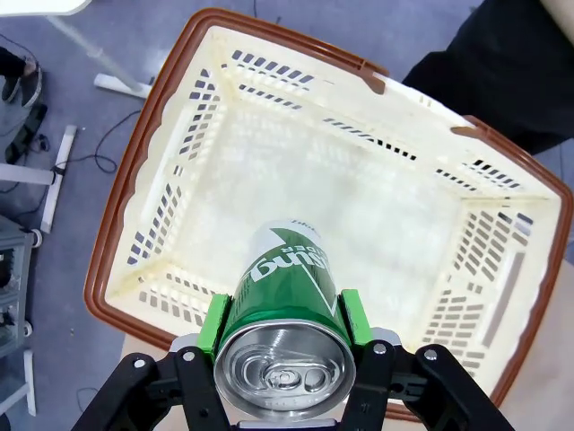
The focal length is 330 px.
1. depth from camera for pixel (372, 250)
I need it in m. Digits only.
0.426
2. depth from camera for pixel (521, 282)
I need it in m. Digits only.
0.265
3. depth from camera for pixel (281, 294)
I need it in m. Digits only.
0.119
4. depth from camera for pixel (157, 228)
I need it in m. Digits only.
0.319
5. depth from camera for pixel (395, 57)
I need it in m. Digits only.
1.291
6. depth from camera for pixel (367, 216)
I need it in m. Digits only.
0.424
